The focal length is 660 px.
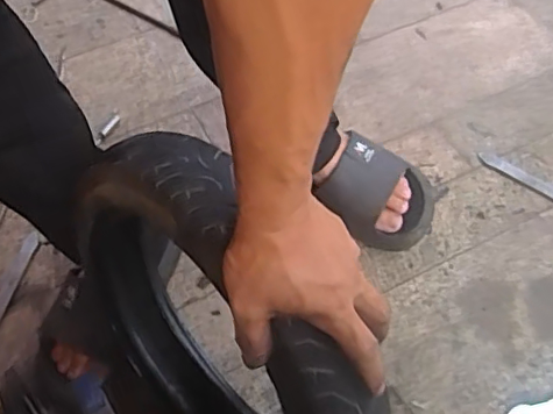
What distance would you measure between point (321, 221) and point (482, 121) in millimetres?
615

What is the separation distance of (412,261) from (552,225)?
0.191 metres

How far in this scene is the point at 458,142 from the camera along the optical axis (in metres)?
0.933

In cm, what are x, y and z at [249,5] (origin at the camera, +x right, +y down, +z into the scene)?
(-1.2, -8.8, 28.5)

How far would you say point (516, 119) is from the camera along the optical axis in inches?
37.28

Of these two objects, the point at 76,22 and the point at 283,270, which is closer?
the point at 283,270

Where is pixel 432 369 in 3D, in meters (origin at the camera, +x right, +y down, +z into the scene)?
(0.175, 0.182, 0.745)

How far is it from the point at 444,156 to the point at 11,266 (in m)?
0.589

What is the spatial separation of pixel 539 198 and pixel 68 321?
61.0cm

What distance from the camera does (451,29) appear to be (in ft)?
3.488

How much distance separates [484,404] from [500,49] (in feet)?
1.869

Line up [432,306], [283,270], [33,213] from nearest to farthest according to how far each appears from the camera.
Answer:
[283,270], [33,213], [432,306]

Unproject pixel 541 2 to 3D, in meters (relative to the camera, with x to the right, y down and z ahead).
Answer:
(0.443, -0.341, 1.093)

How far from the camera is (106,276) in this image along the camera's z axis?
64.9 cm

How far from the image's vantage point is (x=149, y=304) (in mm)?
690

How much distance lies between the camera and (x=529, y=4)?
1.088 m

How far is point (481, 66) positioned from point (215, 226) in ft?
2.329

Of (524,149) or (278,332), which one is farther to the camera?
(524,149)

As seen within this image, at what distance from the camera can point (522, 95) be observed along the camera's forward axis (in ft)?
3.293

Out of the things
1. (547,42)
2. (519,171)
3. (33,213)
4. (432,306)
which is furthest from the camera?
(547,42)

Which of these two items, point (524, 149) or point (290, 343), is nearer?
point (290, 343)

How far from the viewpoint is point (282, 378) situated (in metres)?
0.446

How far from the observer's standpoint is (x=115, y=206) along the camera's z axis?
53.4 centimetres
